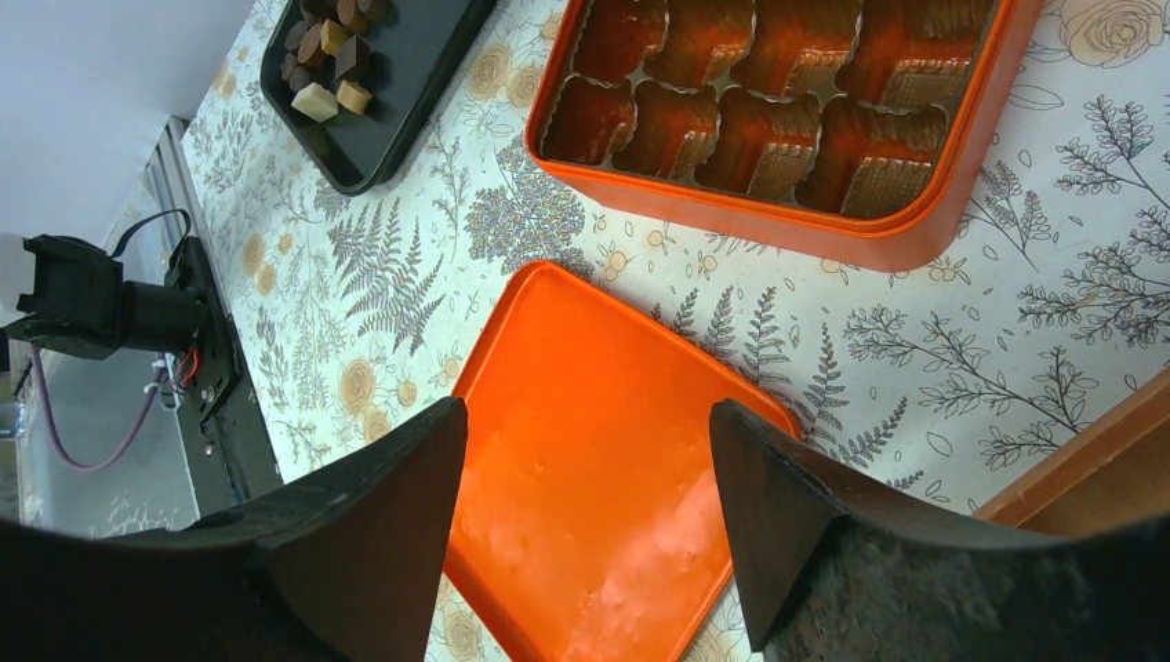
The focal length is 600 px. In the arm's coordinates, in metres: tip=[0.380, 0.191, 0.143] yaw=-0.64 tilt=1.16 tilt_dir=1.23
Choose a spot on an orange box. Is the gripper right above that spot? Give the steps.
Orange box: pixel (850, 193)
Spot straight below the gripper: (763, 429)
Gap right in the image ≈ 0.046 m
Gap up in the image ≈ 0.096 m
Image right, in the arm's axes = (cos(yaw), sin(yaw)) = (cos(-0.64), sin(-0.64)) = (0.802, -0.597)
Image up, in the arm's axes = (-sin(yaw), cos(yaw)) = (0.597, 0.802)
Move = gap right × image right + gap up × image up = 0.046 × (0.802, -0.597) + 0.096 × (0.597, 0.802) = (0.094, 0.050) m
Target = tip + move = (0.380, 0.191) + (0.094, 0.050) = (0.474, 0.241) m
Distance to move = √(0.094² + 0.050²) = 0.106 m
Lined up (within 0.02 m)? 0.106 ≥ 0.02, so no
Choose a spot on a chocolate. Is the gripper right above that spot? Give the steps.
Chocolate: pixel (351, 62)
Spot straight below the gripper: (763, 429)
Gap right in the image ≈ -0.301 m
Gap up in the image ≈ 0.289 m
Image right, in the arm's axes = (cos(yaw), sin(yaw)) = (cos(-0.64), sin(-0.64)) = (0.802, -0.597)
Image up, in the arm's axes = (-sin(yaw), cos(yaw)) = (0.597, 0.802)
Move = gap right × image right + gap up × image up = -0.301 × (0.802, -0.597) + 0.289 × (0.597, 0.802) = (-0.069, 0.411) m
Target = tip + move = (0.380, 0.191) + (-0.069, 0.411) = (0.311, 0.602) m
Distance to move = √((-0.069)² + 0.411²) = 0.417 m
Lined up (within 0.02 m)? 0.417 ≥ 0.02, so no
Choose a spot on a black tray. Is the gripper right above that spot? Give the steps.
Black tray: pixel (420, 40)
Spot straight below the gripper: (763, 429)
Gap right in the image ≈ -0.241 m
Gap up in the image ≈ 0.293 m
Image right, in the arm's axes = (cos(yaw), sin(yaw)) = (cos(-0.64), sin(-0.64)) = (0.802, -0.597)
Image up, in the arm's axes = (-sin(yaw), cos(yaw)) = (0.597, 0.802)
Move = gap right × image right + gap up × image up = -0.241 × (0.802, -0.597) + 0.293 × (0.597, 0.802) = (-0.018, 0.379) m
Target = tip + move = (0.380, 0.191) + (-0.018, 0.379) = (0.362, 0.570) m
Distance to move = √((-0.018)² + 0.379²) = 0.379 m
Lined up (within 0.02 m)? 0.379 ≥ 0.02, so no
